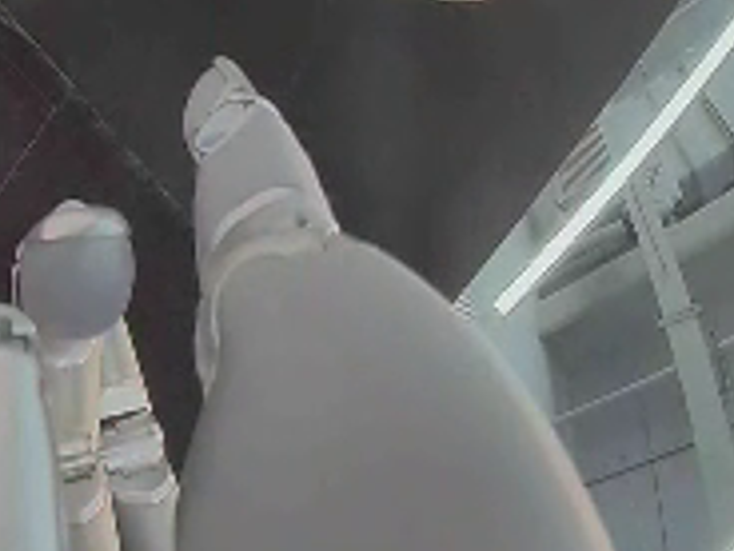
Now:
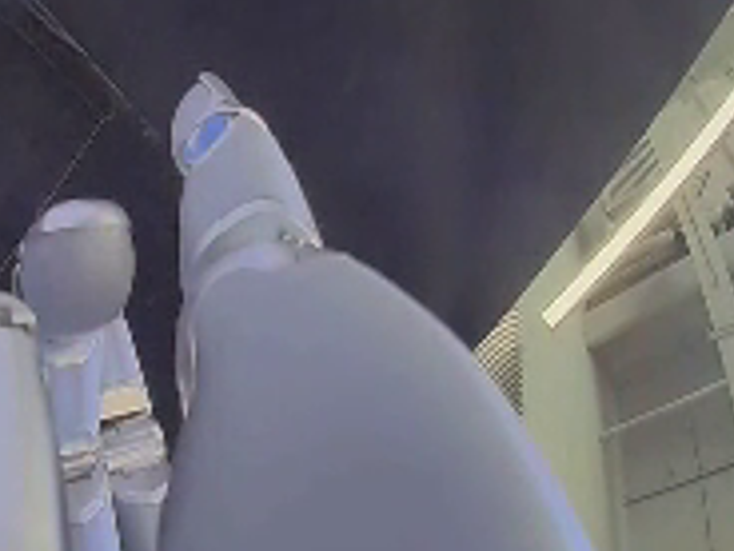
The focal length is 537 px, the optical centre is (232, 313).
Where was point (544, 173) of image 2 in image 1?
[491, 163]
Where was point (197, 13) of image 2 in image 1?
[147, 5]
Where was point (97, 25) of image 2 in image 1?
[48, 17]
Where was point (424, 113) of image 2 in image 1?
[372, 104]
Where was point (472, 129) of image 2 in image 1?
[419, 120]
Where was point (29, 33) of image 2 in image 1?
out of view
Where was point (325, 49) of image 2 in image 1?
[273, 41]
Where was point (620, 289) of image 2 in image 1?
[571, 279]
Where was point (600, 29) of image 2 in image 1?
[547, 23]
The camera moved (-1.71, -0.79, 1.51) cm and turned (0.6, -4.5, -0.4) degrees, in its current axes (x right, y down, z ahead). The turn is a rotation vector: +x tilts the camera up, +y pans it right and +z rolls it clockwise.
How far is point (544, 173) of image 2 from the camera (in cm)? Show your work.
In image 1: (491, 163)
Lens distortion: too large to triangulate
Depth by eye ~ 115.5 cm
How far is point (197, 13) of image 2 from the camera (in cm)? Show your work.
In image 1: (147, 5)
Lens distortion: too large to triangulate
Depth by eye ~ 101.2 cm
